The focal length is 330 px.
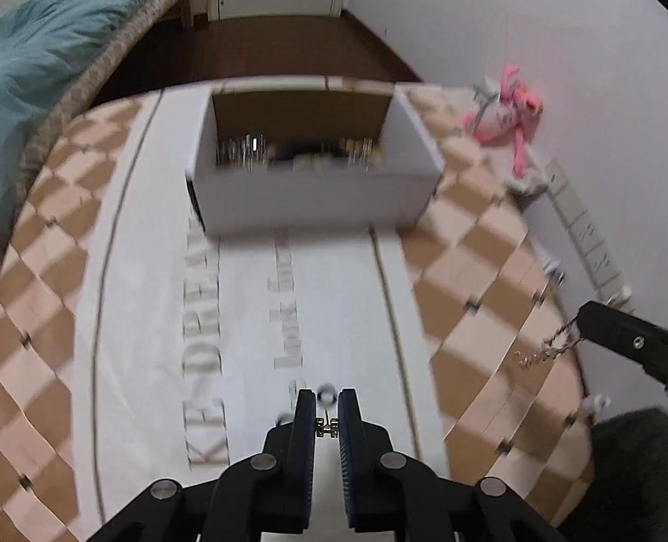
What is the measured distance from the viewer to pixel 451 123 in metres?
0.393

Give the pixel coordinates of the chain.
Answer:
[546, 349]

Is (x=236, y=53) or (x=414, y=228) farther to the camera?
(x=236, y=53)

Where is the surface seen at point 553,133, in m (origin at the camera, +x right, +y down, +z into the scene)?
(0.583, -0.391, 0.665)

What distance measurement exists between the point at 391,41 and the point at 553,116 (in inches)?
43.97

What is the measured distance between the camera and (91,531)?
0.117 meters

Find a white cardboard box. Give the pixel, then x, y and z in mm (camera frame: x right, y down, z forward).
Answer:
(316,193), at (-12, -55, 224)

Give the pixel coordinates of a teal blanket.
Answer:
[6,93]

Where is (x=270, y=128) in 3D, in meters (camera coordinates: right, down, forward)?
(-0.060, -0.142, 0.293)

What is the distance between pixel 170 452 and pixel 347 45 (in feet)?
6.453

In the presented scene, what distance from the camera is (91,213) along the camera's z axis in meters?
0.242

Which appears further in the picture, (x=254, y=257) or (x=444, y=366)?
(x=254, y=257)

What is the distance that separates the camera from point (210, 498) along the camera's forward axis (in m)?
0.056

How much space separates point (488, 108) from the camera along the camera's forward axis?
753 mm

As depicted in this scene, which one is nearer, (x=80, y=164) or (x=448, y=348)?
(x=448, y=348)

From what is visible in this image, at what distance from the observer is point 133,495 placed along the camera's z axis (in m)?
0.142

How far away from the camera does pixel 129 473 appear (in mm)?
149

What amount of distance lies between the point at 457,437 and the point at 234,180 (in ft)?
0.762

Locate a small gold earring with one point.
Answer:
(327, 426)

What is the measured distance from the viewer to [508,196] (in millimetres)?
335

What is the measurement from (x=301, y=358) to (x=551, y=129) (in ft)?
2.906
